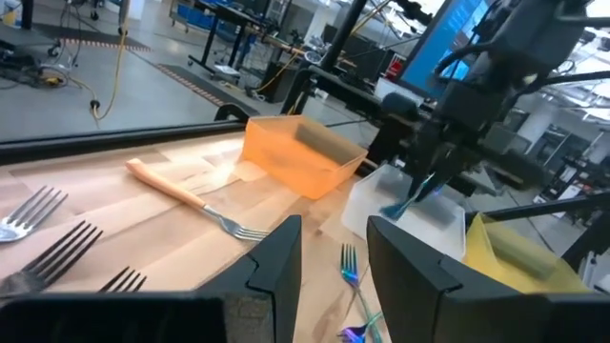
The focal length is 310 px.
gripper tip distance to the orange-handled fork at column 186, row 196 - 12.0 in
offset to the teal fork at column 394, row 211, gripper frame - 4.6 in right, 6.0 in down, 12.5 in forward
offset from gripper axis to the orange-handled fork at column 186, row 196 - 6.2 in left, 3.8 in down
